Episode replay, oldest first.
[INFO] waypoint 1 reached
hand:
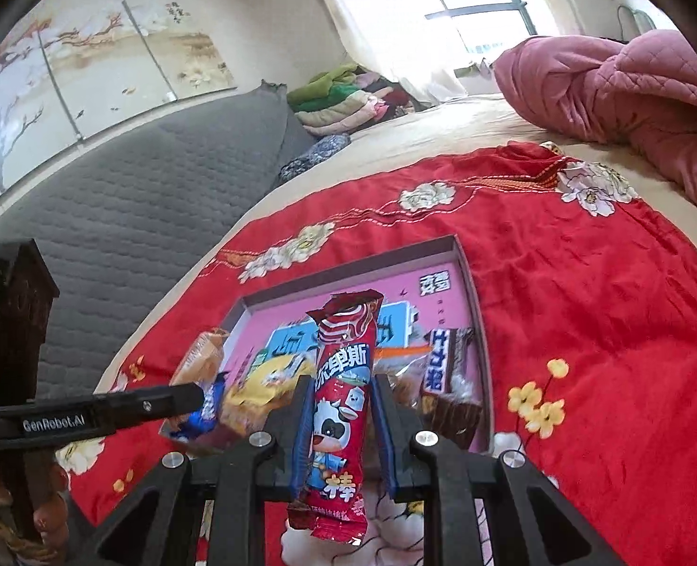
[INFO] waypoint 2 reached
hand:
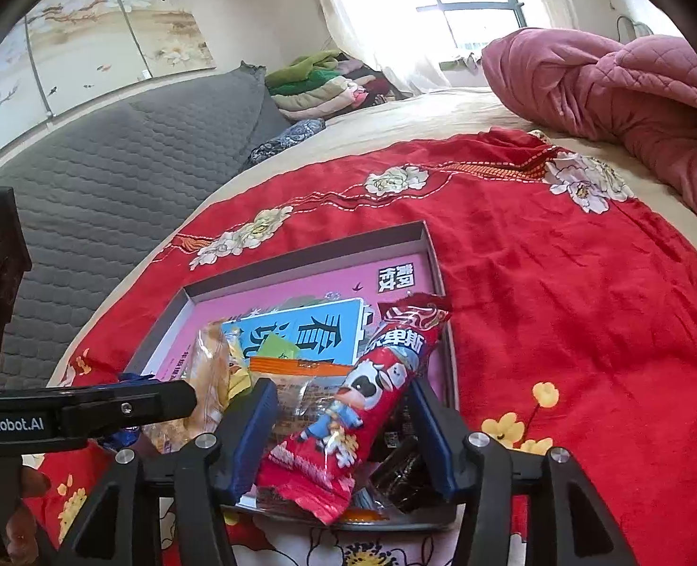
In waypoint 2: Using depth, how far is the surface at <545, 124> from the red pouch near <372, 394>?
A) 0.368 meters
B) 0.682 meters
B)
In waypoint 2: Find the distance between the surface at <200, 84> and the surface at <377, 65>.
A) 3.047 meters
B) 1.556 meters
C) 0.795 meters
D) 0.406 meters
B)
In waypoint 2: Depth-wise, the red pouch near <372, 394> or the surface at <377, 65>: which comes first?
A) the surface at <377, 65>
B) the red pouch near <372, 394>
B)
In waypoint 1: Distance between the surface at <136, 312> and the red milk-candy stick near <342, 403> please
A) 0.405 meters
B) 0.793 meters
B)
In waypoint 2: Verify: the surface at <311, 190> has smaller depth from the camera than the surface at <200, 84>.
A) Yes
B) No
A)
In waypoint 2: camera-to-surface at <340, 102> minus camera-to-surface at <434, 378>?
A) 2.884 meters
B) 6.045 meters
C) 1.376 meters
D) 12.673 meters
C)
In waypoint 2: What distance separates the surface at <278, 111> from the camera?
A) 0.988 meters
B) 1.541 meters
B)
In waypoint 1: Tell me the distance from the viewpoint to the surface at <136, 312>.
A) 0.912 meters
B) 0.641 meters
B)
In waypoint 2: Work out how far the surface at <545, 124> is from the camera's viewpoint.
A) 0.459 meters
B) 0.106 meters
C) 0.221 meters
A)
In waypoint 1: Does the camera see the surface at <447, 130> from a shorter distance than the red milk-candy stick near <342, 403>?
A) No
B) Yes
A)
